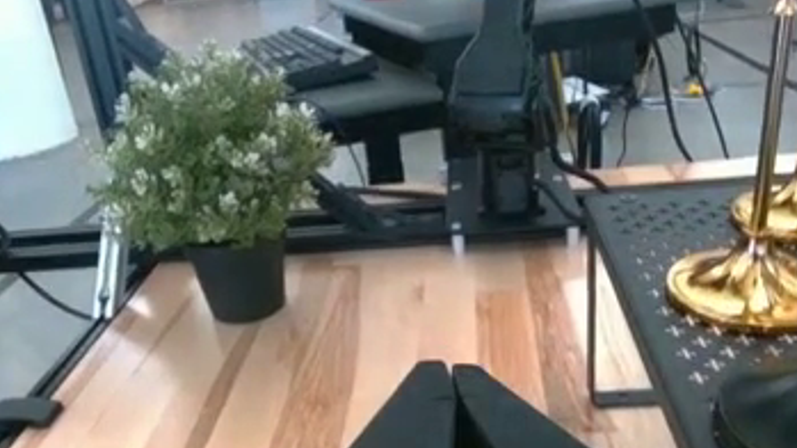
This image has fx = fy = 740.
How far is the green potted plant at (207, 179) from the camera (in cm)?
53.8
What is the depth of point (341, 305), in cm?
64.4
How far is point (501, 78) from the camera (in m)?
0.664
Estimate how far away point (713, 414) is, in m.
0.250
